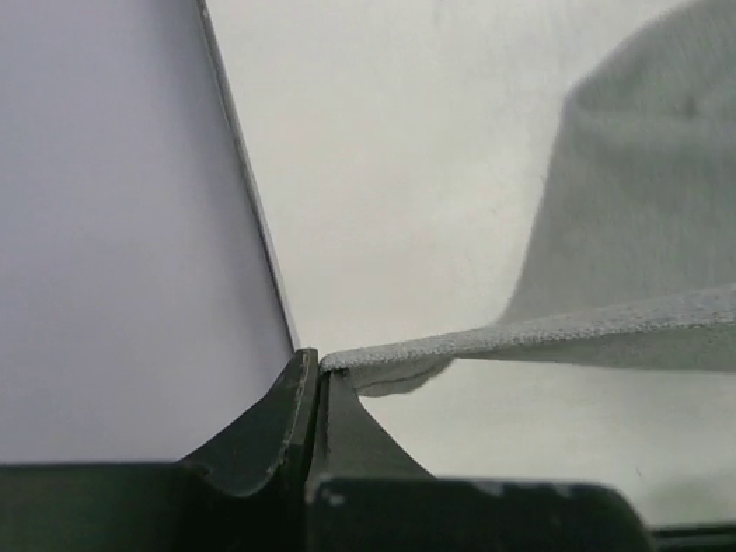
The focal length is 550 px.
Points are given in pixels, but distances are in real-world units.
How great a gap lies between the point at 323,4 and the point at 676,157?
0.918ft

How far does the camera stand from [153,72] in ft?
1.527

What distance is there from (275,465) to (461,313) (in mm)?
338

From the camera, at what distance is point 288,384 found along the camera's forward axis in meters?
0.115

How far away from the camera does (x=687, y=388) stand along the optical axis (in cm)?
34.4

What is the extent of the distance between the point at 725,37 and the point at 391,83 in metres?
0.207

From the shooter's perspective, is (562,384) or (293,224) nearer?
(562,384)

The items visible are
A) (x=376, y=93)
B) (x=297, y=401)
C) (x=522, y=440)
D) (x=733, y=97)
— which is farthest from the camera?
(x=376, y=93)

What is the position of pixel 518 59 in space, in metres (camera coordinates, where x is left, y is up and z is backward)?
(-0.100, 0.145, -0.381)

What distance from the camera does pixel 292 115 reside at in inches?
17.98

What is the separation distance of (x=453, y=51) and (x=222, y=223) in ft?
0.764

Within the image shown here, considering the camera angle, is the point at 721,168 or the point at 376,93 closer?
the point at 721,168

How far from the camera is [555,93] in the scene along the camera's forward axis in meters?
0.372

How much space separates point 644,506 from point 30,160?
0.451 meters

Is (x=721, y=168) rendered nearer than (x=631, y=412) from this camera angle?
Yes

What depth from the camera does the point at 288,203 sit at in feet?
1.517

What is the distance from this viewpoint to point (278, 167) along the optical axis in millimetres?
465

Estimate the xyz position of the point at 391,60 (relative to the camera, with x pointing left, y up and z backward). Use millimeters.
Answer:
(-17, 159, -418)

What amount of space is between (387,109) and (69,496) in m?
0.416

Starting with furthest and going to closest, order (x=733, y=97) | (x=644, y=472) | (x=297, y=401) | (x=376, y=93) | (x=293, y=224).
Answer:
(x=293, y=224) > (x=376, y=93) > (x=644, y=472) > (x=733, y=97) > (x=297, y=401)

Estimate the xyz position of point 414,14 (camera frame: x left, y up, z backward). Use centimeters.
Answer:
(-3.3, 18.9, -40.9)

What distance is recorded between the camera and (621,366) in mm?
371

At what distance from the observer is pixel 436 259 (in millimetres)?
409
